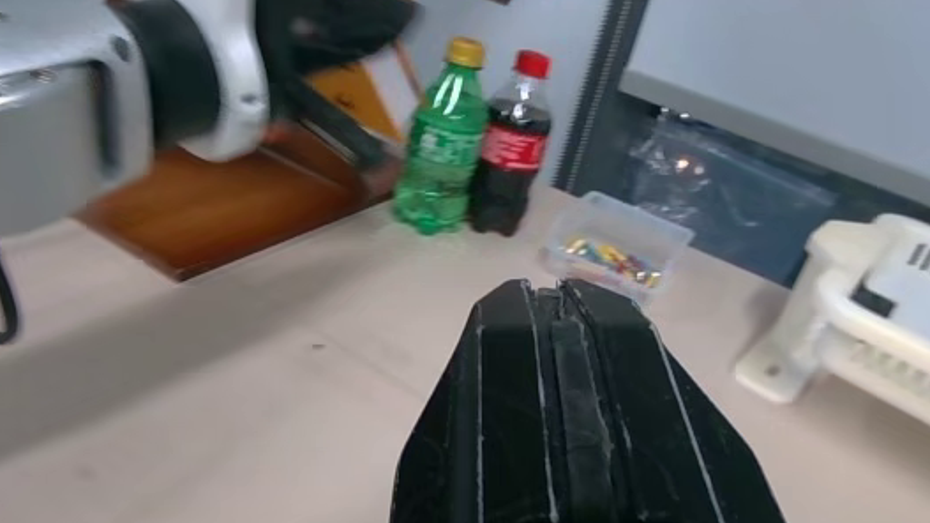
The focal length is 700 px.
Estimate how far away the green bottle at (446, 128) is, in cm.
56.8
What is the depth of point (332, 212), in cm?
56.5
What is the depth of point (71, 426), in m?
0.322
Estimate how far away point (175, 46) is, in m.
0.226
